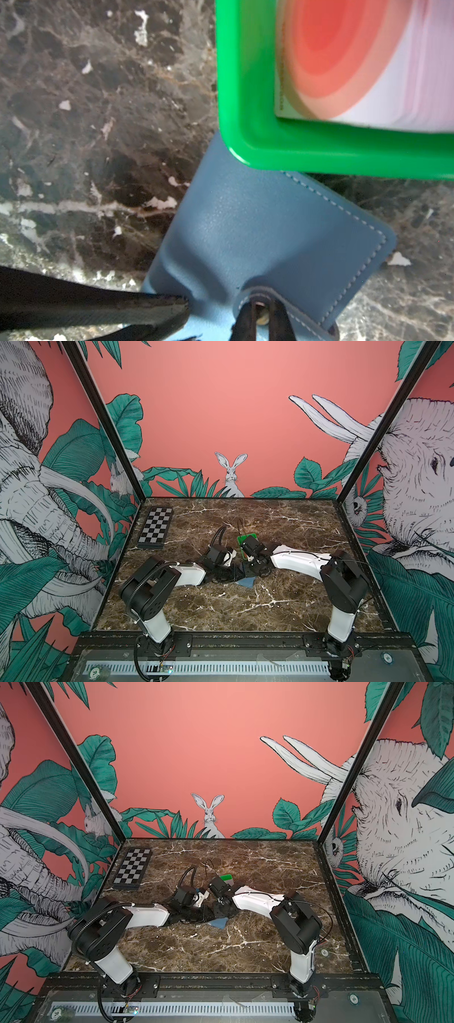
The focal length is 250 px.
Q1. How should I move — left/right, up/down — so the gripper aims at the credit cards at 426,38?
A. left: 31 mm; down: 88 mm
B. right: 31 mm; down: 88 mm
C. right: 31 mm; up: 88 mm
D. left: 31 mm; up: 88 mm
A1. C.

